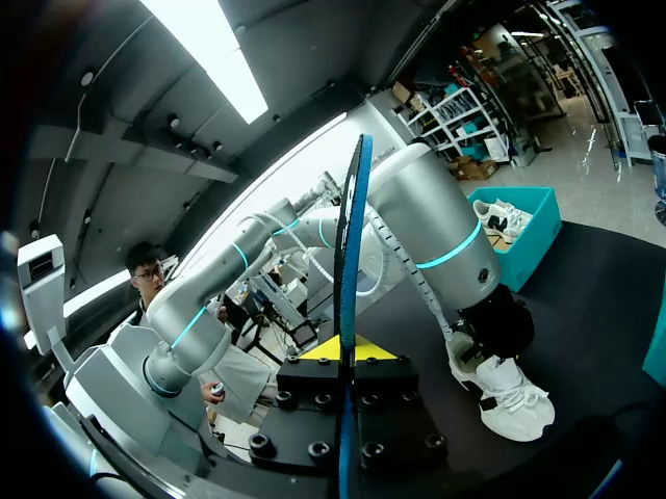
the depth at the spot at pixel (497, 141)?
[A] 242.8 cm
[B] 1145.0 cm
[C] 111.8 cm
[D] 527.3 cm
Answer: A
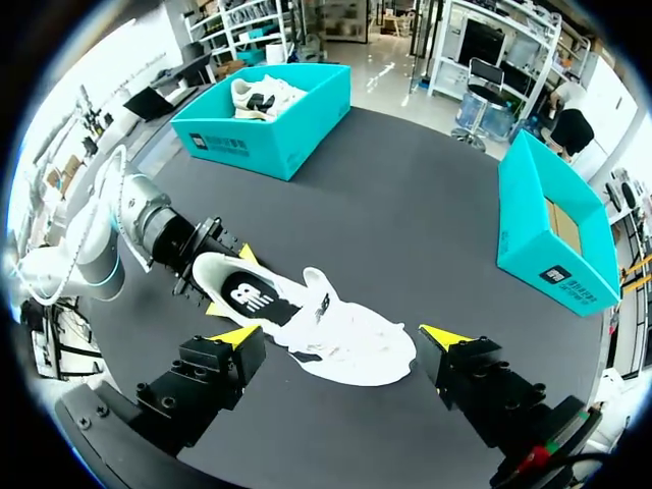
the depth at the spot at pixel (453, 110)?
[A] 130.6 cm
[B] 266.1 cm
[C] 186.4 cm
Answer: C
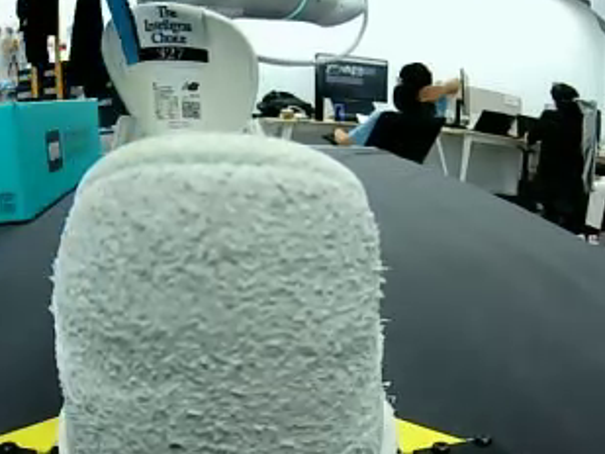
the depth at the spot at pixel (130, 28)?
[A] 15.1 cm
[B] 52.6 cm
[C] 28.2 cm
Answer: A
